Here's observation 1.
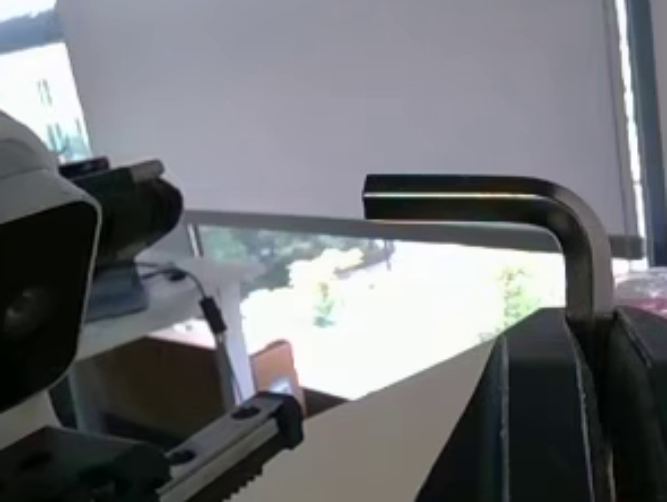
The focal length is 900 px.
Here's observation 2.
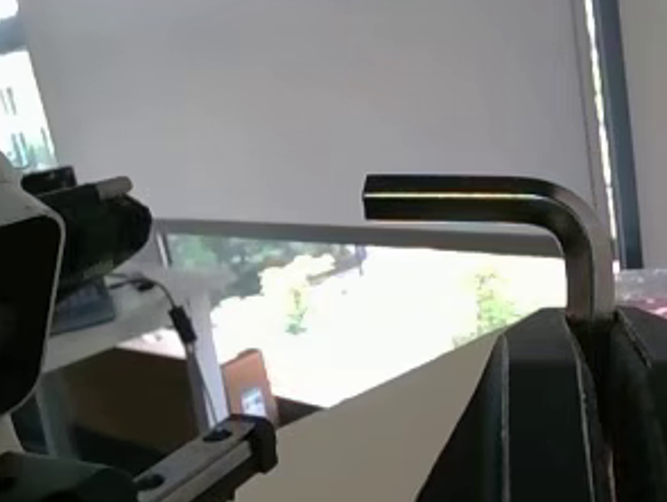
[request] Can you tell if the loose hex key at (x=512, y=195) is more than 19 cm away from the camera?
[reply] no
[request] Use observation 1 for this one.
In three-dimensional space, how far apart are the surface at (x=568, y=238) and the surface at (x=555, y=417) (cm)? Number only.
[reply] 3.0
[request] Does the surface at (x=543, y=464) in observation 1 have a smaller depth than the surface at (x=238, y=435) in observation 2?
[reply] yes
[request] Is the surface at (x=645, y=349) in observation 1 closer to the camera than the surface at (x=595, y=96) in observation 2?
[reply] yes
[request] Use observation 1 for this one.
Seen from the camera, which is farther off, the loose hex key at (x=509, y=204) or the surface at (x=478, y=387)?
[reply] loose hex key at (x=509, y=204)
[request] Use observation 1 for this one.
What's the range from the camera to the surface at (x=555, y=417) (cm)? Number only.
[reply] 6.9
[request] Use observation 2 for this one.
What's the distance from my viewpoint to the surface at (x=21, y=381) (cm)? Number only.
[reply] 14.1
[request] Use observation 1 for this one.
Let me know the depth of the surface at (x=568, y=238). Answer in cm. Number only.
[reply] 9.4
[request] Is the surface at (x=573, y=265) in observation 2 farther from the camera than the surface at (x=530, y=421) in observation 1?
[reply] yes
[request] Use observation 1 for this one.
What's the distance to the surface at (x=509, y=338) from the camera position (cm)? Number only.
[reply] 8.4
